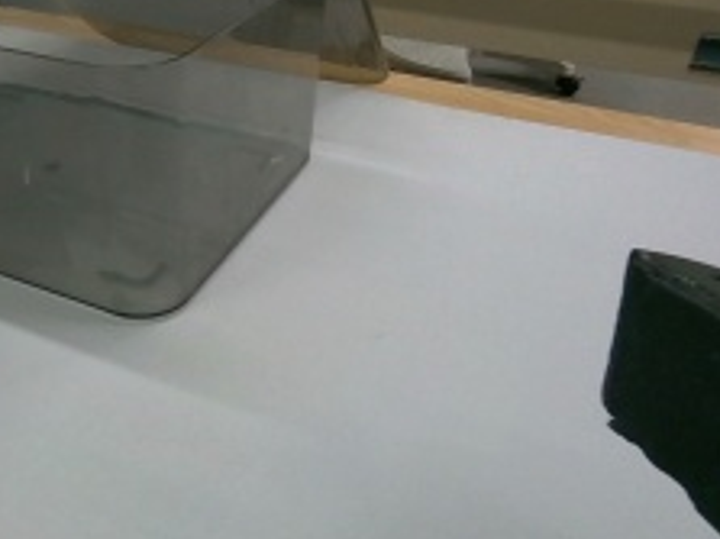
Depth to the point at [511, 156], please. I need it in centimetres. Number only.

38.8

Looking at this photo, would you say the point at [466, 159] is nearer to the camera than the point at [292, 340]? Write 1 for yes and 0 for no.

0

Estimate how far from the lens the point at [576, 85] is. I need it in centimetres. Number only.

204.4

Work out how far the point at [253, 275] is from the camera's viewpoint. I need it in centimetres. Number only.

28.0

Which one is farther, camera-wise: the point at [576, 350] or the point at [550, 43]?

point at [550, 43]

